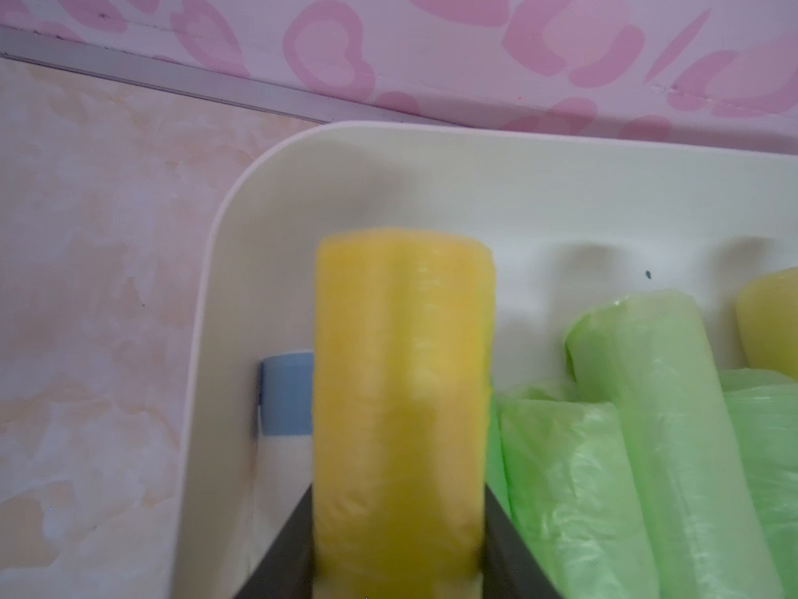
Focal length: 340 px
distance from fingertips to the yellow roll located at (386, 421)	0.045 m
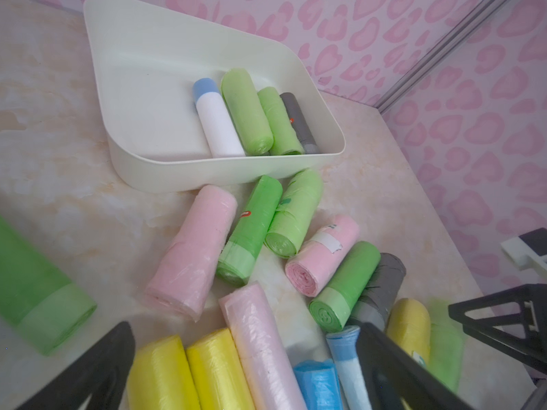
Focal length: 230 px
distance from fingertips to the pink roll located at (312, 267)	0.207 m
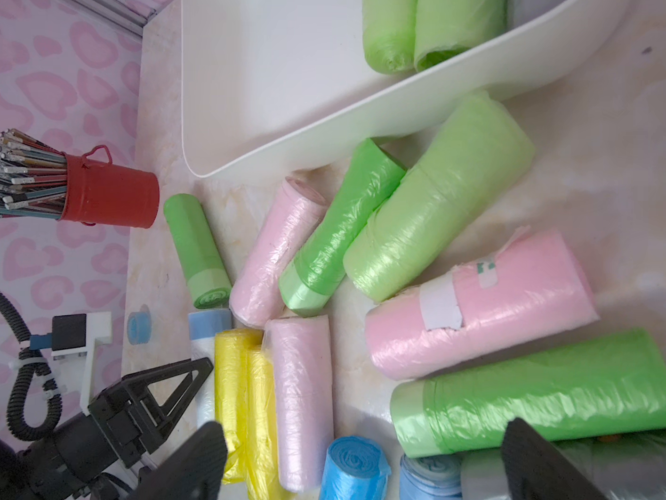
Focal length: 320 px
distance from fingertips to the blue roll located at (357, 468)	0.175 m
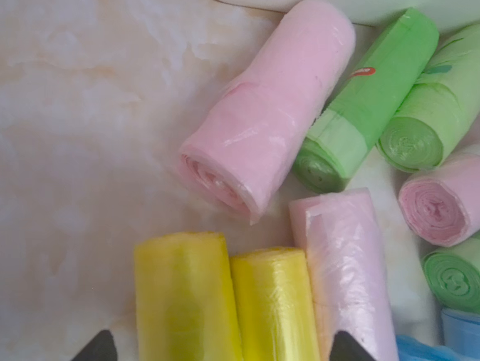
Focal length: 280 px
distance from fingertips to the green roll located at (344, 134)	0.132 m
